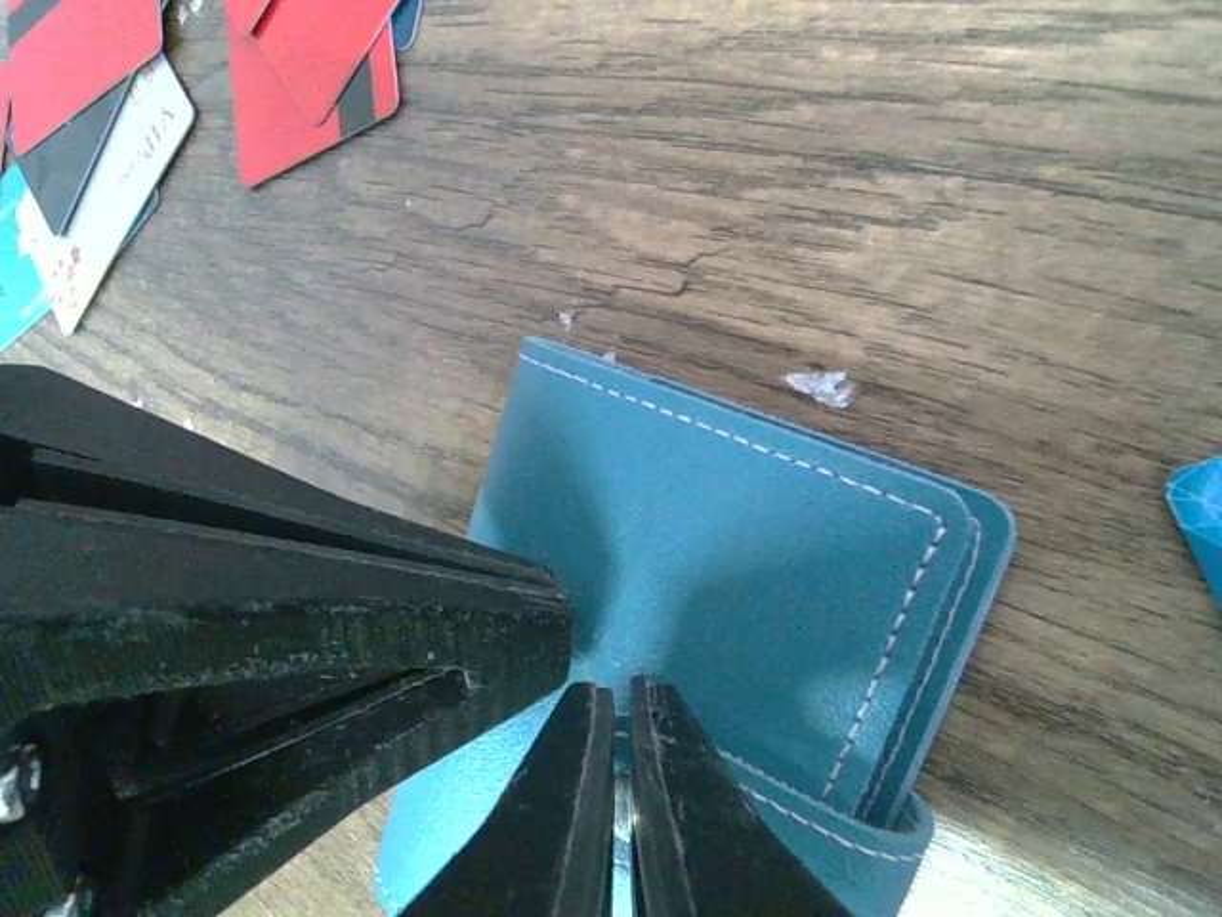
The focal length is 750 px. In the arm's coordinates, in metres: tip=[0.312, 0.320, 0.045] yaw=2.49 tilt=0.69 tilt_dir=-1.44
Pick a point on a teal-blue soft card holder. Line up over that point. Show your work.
Teal-blue soft card holder: pixel (766, 564)
Spot straight below the gripper: (713, 676)
Error right in the image ≈ 0.016 m
Error up in the image ≈ 0.020 m
Image right, in the arm's axes = (cos(yaw), sin(yaw)) = (cos(2.49), sin(2.49)) = (-0.795, 0.606)
Image up, in the arm's axes = (-sin(yaw), cos(yaw)) = (-0.606, -0.795)
Move = error right × image right + error up × image up = 0.016 × (-0.795, 0.606) + 0.020 × (-0.606, -0.795) = (-0.025, -0.006) m
New position = tip + move = (0.312, 0.320) + (-0.025, -0.006) = (0.287, 0.314) m
Distance to move = √((-0.025)² + (-0.006)²) = 0.026 m
Already lined up (within 0.02 m)? 0.026 ≥ 0.02, so no
